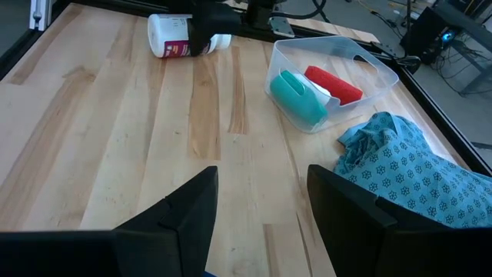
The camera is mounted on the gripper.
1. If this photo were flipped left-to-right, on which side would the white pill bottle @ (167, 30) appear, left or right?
right
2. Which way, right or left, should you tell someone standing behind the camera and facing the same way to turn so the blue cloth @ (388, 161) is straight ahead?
right
